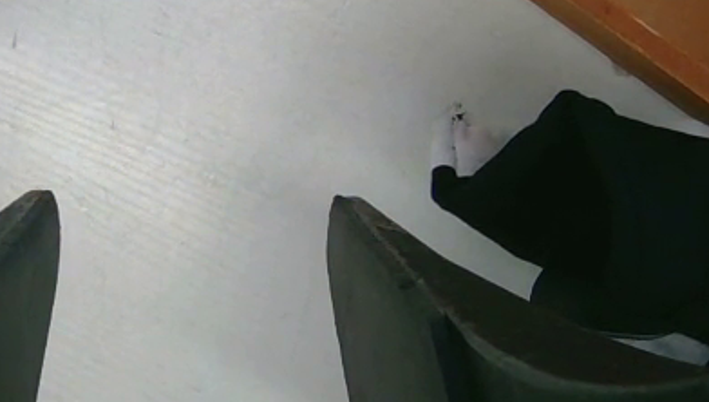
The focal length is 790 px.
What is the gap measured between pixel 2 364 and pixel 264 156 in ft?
0.558

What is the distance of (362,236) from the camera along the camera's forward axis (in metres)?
0.121

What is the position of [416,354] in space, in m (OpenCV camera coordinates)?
(0.006, 0.017, 0.094)

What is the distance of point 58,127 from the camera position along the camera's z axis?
10.39 inches

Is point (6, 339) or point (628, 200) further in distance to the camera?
point (628, 200)

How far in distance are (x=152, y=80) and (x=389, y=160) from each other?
3.32 inches

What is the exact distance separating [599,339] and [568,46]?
0.188 m

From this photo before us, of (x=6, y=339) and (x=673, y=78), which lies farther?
(x=673, y=78)

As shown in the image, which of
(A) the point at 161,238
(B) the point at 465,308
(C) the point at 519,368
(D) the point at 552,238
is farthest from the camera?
(A) the point at 161,238

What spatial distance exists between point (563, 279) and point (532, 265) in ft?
0.080

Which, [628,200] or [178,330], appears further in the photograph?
[178,330]

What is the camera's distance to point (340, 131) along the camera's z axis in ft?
0.872

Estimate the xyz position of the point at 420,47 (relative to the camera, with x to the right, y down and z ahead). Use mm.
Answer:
(20, -50, 259)

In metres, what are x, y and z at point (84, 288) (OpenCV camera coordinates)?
(-0.099, 0.033, 0.280)

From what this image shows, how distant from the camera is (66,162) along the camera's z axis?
267 mm

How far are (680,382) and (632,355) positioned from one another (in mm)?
34

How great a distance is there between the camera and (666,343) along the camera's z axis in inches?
10.75

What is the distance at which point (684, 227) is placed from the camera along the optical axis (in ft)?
0.762

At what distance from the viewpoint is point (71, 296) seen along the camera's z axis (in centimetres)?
28.1

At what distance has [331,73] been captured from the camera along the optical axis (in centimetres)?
26.1

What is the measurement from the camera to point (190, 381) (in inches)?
11.39

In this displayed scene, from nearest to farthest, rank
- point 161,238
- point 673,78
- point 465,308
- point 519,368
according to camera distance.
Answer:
point 519,368 < point 465,308 < point 673,78 < point 161,238
